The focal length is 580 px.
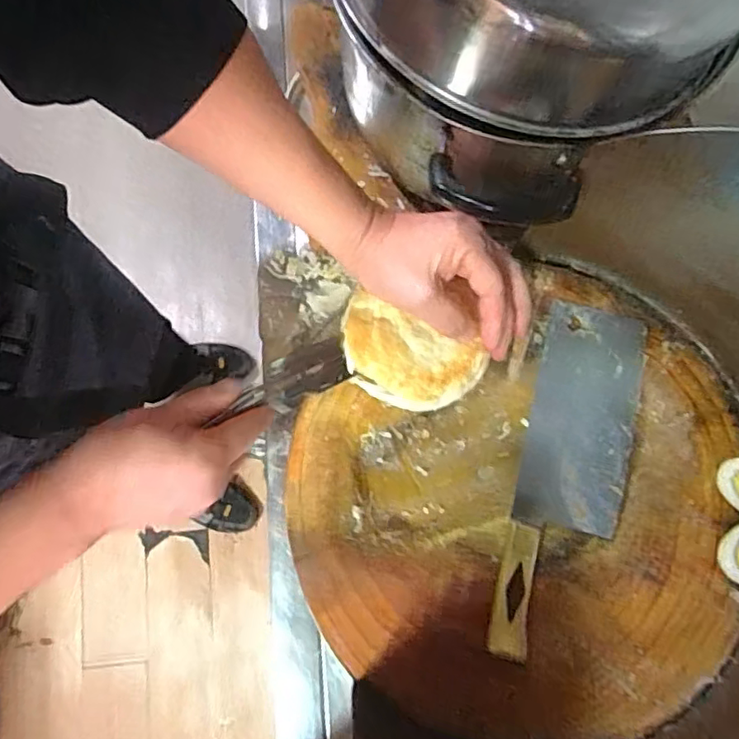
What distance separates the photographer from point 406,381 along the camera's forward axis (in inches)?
17.18

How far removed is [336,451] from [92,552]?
3.761ft

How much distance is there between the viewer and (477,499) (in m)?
0.483

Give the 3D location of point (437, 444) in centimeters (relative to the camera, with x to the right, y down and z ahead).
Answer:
(5.6, 6.3, 49.2)

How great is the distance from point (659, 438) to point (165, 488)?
37.5cm

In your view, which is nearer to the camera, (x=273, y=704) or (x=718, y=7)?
(x=718, y=7)

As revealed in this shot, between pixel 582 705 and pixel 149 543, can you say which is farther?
pixel 149 543

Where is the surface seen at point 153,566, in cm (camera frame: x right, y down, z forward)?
(-50.1, 45.5, 134.5)

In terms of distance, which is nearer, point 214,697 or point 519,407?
point 519,407

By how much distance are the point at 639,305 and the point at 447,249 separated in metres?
0.191

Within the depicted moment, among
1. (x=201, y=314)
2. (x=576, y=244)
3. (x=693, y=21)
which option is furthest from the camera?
(x=201, y=314)

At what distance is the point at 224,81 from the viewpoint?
0.328 metres

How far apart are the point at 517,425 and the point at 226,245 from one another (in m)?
1.146

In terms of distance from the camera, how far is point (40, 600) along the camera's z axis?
131.0 cm

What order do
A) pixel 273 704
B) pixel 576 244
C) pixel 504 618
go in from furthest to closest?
pixel 273 704
pixel 576 244
pixel 504 618

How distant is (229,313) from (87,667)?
0.869m

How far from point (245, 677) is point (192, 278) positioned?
94.1cm

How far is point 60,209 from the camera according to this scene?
0.445 metres

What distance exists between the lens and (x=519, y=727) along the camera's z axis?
427 millimetres

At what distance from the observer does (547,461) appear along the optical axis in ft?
1.510

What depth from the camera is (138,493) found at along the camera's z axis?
361 millimetres

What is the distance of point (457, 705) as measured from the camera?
430 millimetres

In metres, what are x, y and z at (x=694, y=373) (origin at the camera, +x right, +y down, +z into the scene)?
(0.259, 0.003, 0.476)
